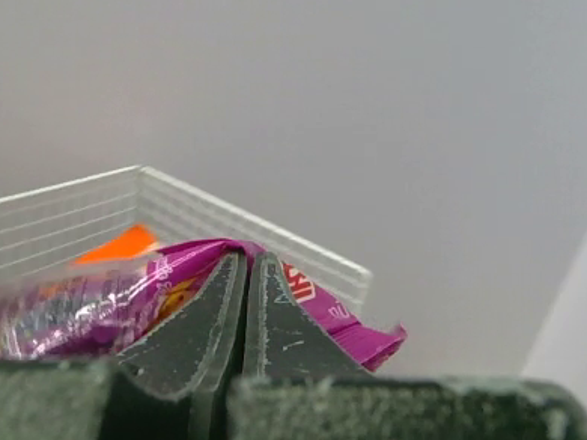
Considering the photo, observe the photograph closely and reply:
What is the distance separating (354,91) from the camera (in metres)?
0.54

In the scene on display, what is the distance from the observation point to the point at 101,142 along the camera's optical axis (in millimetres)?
456

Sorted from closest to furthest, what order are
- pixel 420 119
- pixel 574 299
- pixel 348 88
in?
pixel 348 88 → pixel 420 119 → pixel 574 299

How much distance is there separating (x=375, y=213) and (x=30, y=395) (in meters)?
0.62

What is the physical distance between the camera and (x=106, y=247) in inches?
16.44

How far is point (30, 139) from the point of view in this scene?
427 millimetres

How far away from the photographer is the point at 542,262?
2.575 ft

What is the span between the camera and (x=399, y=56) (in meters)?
0.54

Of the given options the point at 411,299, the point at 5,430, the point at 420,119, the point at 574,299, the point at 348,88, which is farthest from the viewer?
the point at 574,299

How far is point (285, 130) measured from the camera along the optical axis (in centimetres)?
53.5

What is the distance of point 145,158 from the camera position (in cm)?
48.2

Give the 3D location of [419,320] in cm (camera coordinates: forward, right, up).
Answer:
(75.3, 15.8, -12.6)

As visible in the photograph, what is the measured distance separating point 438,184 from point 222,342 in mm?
593

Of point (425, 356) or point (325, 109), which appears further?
point (425, 356)

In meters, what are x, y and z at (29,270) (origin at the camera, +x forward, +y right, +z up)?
(0.390, -0.177, -0.034)

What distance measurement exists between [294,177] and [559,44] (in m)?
0.30

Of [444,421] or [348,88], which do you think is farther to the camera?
[348,88]

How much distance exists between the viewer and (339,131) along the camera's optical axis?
563 millimetres

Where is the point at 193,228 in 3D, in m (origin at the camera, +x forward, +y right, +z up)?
(0.440, -0.075, -0.006)

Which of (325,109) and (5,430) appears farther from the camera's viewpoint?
(325,109)

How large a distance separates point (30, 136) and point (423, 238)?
44.1 centimetres

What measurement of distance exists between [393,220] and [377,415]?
0.63 metres

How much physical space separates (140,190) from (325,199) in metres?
0.21
